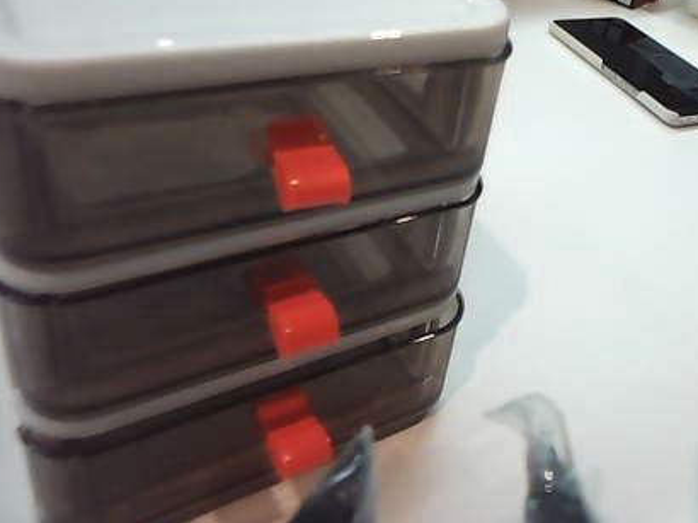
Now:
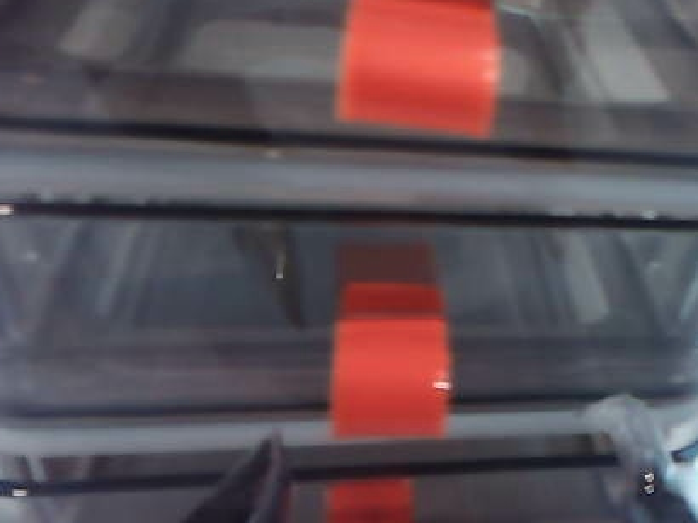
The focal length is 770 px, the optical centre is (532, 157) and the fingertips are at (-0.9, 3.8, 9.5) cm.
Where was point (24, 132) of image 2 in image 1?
[90, 257]
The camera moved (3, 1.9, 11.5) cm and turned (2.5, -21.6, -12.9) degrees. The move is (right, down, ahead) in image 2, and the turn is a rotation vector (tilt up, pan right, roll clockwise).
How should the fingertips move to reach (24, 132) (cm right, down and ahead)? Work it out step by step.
Same point in image 1: (90, 257)
Lens distortion: small
With the camera's turn undone = (90, 257) rotated by (-2.5, 21.6, 12.9) degrees = (405, 218)
Disparity in x = 405 - 24 = 381 px
Pixels from centre = 405 - 532 = -127 px
Depth = (focal length * move right - pixels from centre * move ahead) / disparity = (770 * 3 - (-127) * 11.5) / 381 = (2310 - (-1460.5)) / 381 = 3770.5 / 381 = 9.9 cm
Right of the camera = (x - centre x) * depth / focal length = (24 - 532) * 9.9 / 770 = -6.5 cm
Down from the camera = (y - centre y) * depth / focal length = (132 - 157) * 9.9 / 770 = -0.3 cm
From the fingertips = (right, down, depth) - fingertips = (-6.5, -0.3, 9.9) - (-0.9, 3.8, 9.5) = (-5.6, -4.1, 0.4) cm
Would the fingertips close on that exact spot? no
